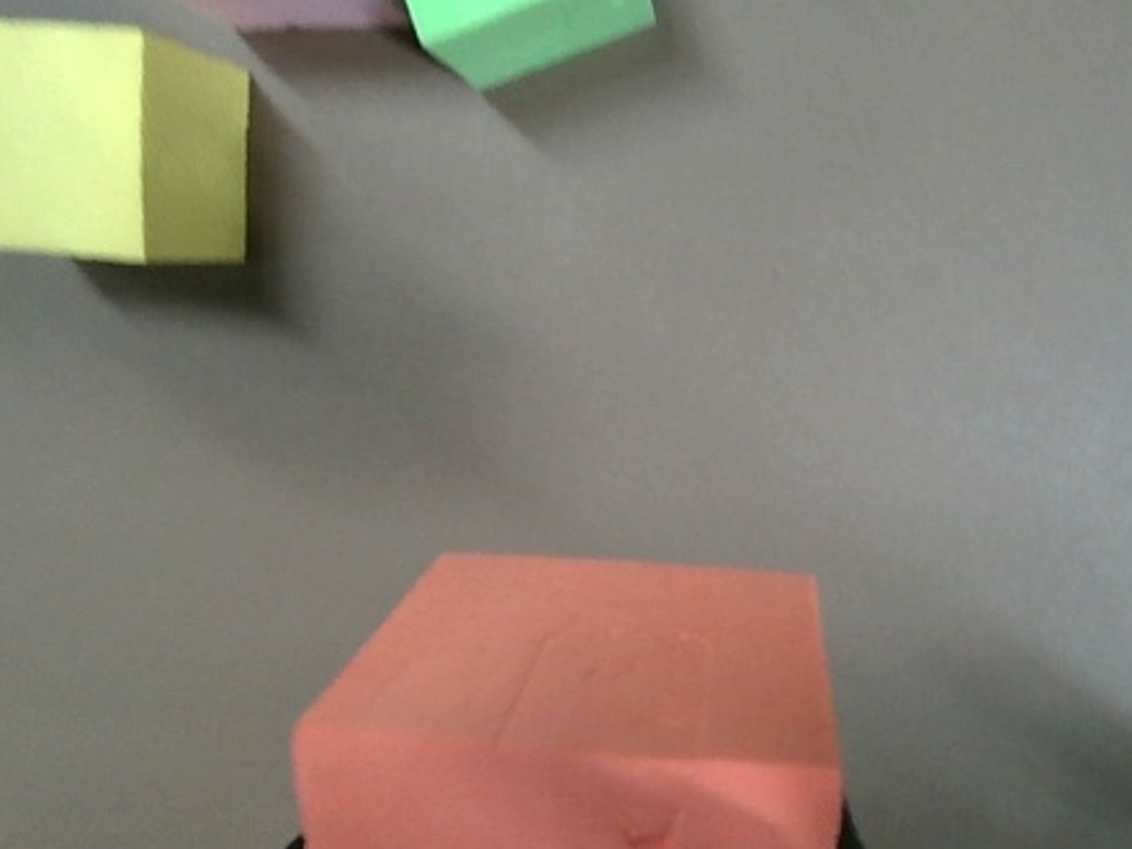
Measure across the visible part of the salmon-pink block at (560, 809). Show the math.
Physical size ≈ 6.2 cm
Edge pixels: (302, 809), (839, 809)
Size in pixels = 839 − 302 = 537 px
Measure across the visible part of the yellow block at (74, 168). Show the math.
Physical size ≈ 6.0 cm
Edge pixels: (69, 255), (84, 27)
Size in pixels = √((84 − 69)² + (255 − 27)²) = 228 px
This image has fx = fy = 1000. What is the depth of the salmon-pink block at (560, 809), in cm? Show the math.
Distance from the camera = focal length × physical size ÷ size in pixels = 1000 × 6.2 ÷ 537 = 11.5 cm
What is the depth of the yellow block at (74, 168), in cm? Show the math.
Distance from the camera = focal length × physical size ÷ size in pixels = 1000 × 6.0 ÷ 228 = 26.3 cm
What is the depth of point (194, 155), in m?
0.29
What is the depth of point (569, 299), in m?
0.33
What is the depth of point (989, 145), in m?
0.31
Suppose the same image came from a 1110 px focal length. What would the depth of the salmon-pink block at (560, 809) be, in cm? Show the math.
Distance from the camera = focal length × physical size ÷ size in pixels = 1110 × 6.2 ÷ 537 = 12.8 cm
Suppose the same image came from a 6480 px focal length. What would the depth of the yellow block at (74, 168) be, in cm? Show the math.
Distance from the camera = focal length × physical size ÷ size in pixels = 6480 × 6.0 ÷ 228 = 170.5 cm
